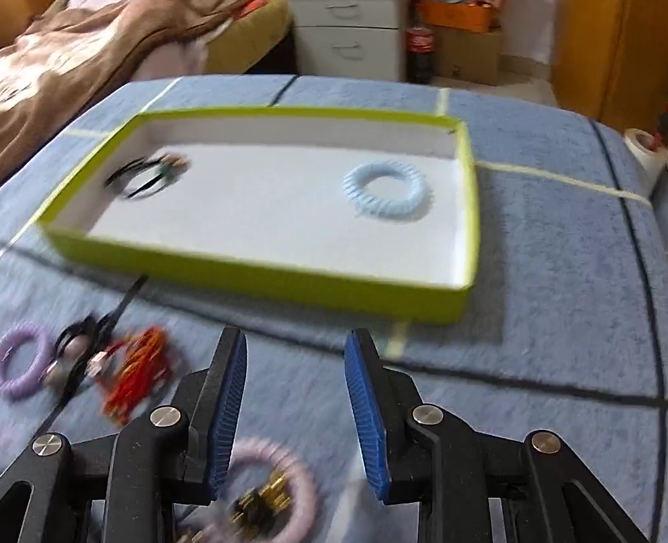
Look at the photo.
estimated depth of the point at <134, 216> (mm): 263
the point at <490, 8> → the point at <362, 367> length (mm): 1588
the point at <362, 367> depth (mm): 101
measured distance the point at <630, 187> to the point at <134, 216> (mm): 390
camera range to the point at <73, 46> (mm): 910
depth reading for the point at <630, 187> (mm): 251
